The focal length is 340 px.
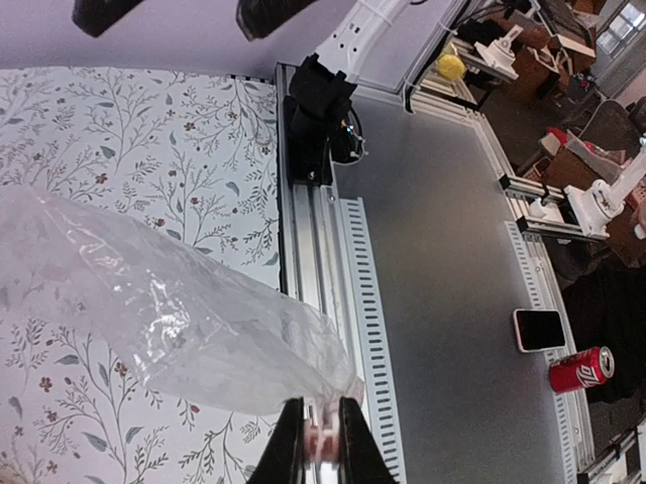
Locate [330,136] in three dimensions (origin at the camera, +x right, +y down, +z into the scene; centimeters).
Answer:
(1.9, -17.2, 57.0)

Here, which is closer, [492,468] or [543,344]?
[492,468]

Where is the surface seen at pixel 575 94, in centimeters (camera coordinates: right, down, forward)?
(342.7, -191.7, 345.0)

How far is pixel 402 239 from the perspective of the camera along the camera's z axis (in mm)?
522

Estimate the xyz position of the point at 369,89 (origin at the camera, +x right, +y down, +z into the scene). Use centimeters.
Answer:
(11.0, -32.4, 69.9)

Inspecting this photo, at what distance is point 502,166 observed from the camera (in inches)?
29.17

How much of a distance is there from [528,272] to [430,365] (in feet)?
1.062

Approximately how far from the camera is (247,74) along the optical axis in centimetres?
64.1

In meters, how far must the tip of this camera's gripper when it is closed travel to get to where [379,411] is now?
0.337

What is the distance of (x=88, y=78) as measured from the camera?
1.584 ft

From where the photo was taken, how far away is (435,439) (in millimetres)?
381

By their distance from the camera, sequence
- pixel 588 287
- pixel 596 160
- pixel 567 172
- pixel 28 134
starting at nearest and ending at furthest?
pixel 28 134 → pixel 588 287 → pixel 596 160 → pixel 567 172

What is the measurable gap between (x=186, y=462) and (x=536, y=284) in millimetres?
657

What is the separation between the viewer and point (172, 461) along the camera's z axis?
0.932 ft

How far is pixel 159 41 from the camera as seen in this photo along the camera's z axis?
532 mm

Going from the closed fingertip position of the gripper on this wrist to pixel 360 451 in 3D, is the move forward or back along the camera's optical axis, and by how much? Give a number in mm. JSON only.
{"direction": "back", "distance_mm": 28}

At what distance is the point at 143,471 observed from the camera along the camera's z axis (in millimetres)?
268

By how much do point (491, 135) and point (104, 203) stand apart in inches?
34.07

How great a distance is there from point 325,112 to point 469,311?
370mm

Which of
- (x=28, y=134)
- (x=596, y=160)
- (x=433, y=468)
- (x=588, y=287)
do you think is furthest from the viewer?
(x=596, y=160)

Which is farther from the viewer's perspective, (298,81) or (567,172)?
(567,172)

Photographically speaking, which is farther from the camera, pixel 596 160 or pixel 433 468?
pixel 596 160

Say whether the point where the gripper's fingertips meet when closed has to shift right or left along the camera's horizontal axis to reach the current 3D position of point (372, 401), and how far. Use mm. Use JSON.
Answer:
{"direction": "right", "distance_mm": 65}

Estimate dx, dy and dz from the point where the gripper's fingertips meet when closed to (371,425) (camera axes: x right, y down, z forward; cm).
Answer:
(6.3, 17.4, 27.6)

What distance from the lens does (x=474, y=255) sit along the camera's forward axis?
560 mm

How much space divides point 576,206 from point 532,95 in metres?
3.081

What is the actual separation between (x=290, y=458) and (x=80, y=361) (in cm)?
35.9
